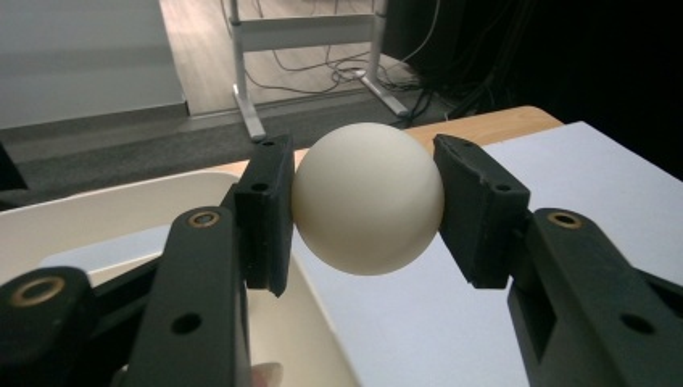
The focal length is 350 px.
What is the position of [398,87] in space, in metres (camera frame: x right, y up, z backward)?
(0.370, 0.682, -2.252)

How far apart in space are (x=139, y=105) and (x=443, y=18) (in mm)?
1592

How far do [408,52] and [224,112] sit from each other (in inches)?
43.47

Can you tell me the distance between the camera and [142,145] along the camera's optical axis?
1569 mm

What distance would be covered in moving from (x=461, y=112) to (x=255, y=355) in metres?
1.64

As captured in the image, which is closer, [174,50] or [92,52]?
[92,52]

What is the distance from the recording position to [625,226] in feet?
1.43

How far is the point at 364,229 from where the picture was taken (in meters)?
0.10

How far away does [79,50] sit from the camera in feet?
4.78

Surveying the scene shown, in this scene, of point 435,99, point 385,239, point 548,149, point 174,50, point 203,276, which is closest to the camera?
point 203,276

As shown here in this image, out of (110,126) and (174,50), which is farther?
(174,50)

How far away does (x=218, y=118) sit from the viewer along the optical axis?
1792 mm

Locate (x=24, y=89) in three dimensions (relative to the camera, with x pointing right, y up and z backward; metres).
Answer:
(-1.347, 0.444, -1.479)

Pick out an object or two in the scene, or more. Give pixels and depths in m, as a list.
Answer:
- white ball (368, 197): 0.095 m

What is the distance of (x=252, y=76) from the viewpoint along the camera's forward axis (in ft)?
7.08

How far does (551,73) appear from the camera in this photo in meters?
1.42

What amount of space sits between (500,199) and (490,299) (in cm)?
29.7

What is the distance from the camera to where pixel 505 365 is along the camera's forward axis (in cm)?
29.3
